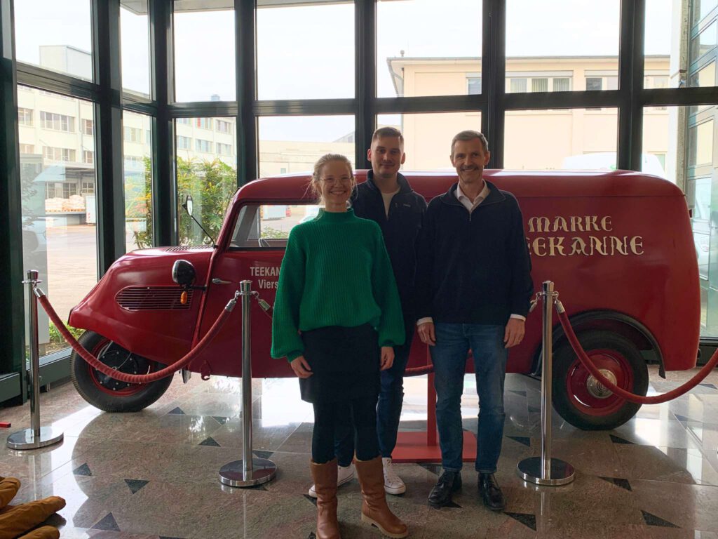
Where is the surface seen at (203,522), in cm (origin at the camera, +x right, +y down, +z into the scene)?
(-71, 115, 289)

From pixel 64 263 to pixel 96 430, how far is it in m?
1.98

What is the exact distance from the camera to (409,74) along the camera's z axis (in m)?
6.31

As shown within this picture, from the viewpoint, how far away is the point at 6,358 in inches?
180

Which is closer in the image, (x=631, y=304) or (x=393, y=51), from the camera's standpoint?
(x=631, y=304)

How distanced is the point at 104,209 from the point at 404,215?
3.94 meters

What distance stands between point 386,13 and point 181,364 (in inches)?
173

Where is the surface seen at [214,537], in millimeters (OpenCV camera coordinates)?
(-631, 1165, 2756)

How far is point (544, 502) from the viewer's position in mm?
3072

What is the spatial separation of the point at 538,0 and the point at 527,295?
14.0 ft

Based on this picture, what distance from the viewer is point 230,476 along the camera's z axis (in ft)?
10.9

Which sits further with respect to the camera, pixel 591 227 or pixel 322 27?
pixel 322 27

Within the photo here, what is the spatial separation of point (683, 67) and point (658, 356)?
327 cm

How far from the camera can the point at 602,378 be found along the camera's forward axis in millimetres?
3279

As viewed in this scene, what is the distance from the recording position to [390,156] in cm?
286

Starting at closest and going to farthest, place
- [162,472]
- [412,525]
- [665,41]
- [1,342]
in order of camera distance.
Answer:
[412,525], [162,472], [1,342], [665,41]

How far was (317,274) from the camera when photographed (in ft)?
8.38

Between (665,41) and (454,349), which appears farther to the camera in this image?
(665,41)

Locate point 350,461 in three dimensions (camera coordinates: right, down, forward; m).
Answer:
(-0.04, 0.92, 3.05)

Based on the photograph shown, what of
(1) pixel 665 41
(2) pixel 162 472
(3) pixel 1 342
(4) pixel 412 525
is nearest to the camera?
(4) pixel 412 525

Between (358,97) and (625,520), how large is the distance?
15.2ft

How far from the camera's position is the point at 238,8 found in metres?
6.51

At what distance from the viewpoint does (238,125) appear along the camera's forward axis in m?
6.54
